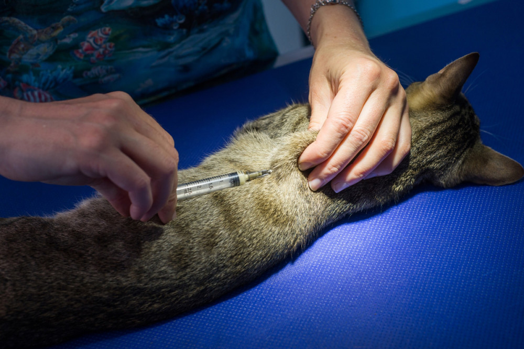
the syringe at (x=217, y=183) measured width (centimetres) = 1
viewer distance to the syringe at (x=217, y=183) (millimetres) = 328
